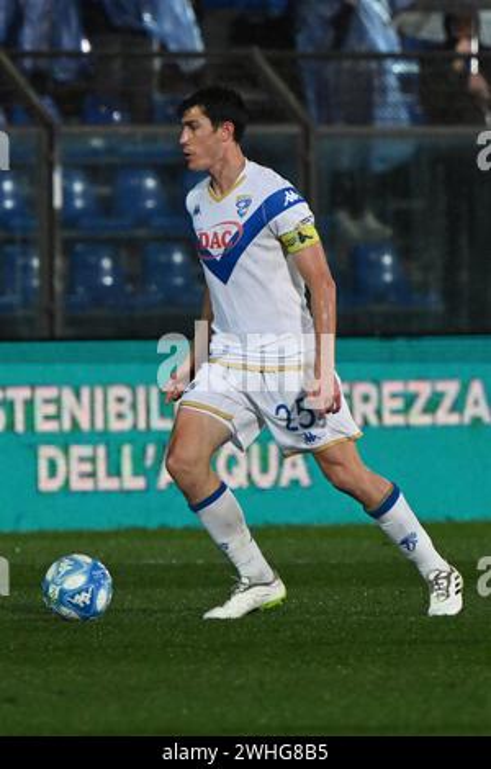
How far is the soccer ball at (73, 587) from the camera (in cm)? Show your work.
Endpoints: (42, 587), (113, 587)
Actual size ≈ 31.6 cm
Size in the image = 113 - 42 = 71 px
Focal length ≈ 2180 px
Depth = focal length · actual size / size in the image = 2180 · 31.6 / 71 = 970.3 cm
